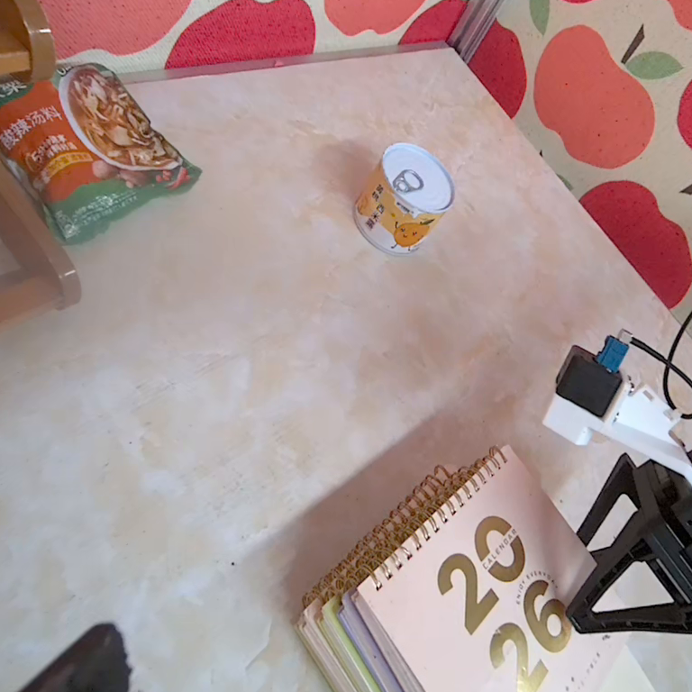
Prompt: What would you say the width of the small yellow tin at <405, 201> is?
(1) 12 cm
(2) 7 cm
(3) 21 cm
Response: (2)

Prompt: For this image, determine the depth of the small yellow tin at <405, 201>.
(1) 207 cm
(2) 26 cm
(3) 103 cm
(4) 51 cm
Response: (4)

